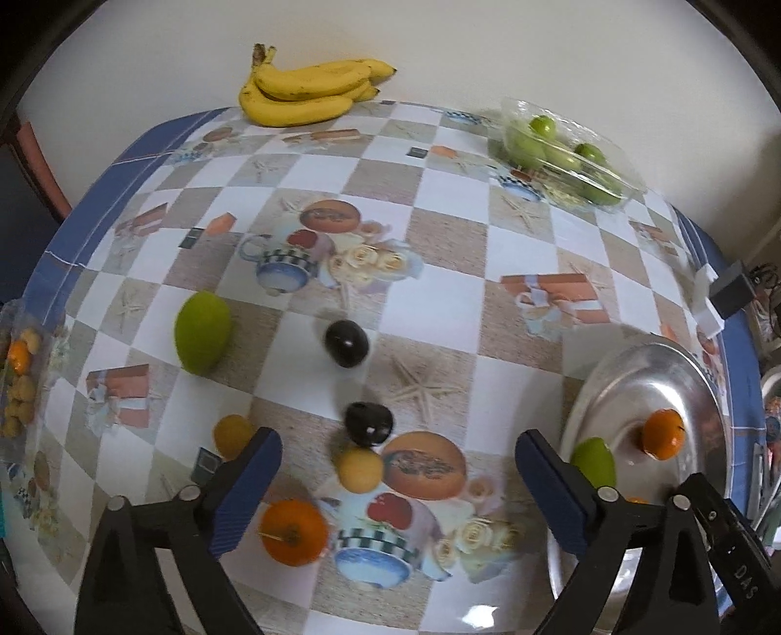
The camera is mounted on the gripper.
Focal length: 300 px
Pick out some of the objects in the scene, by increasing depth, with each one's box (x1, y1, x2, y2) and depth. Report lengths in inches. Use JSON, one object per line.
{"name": "orange tangerine", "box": [258, 500, 329, 567], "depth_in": 4.6}
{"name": "green fruit", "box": [570, 437, 617, 489], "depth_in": 5.5}
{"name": "small yellow-brown fruit", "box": [337, 447, 384, 494], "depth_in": 5.6}
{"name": "small yellow-brown fruit", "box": [213, 414, 256, 461], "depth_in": 5.7}
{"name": "green fruit", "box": [174, 291, 232, 375], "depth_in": 6.2}
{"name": "green fruit", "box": [544, 142, 582, 172], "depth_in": 9.5}
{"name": "clear plastic container", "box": [502, 98, 646, 211], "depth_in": 9.6}
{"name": "green fruit", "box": [581, 174, 622, 206], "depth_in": 9.7}
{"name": "green fruit", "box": [506, 128, 545, 170], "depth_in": 10.1}
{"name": "green fruit", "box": [529, 115, 556, 139], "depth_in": 10.9}
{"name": "green fruit", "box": [575, 143, 607, 166], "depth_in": 11.0}

